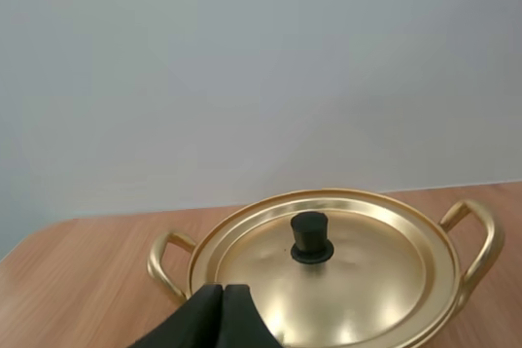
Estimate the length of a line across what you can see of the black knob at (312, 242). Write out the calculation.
True size ≈ 3.2 cm
Edges: (312, 211), (312, 263)
Size in pixels = 263 − 211 = 52 px
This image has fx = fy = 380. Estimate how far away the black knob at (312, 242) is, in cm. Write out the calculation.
Distance = focal length × true size ÷ size in pixels = 380 × 3.2 ÷ 52 = 23.4 cm
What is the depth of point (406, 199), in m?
0.41
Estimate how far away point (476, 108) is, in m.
0.38
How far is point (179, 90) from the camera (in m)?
0.38
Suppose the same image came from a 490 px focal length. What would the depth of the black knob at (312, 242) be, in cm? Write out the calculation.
Distance = focal length × true size ÷ size in pixels = 490 × 3.2 ÷ 52 = 30.2 cm
